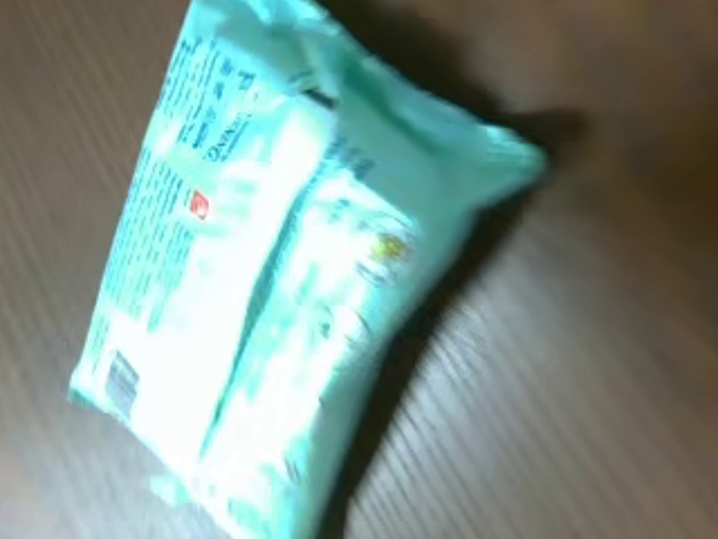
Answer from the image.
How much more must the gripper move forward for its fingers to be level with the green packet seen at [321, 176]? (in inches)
Approximately 2.2 inches

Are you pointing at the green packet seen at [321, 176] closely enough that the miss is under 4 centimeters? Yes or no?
Yes

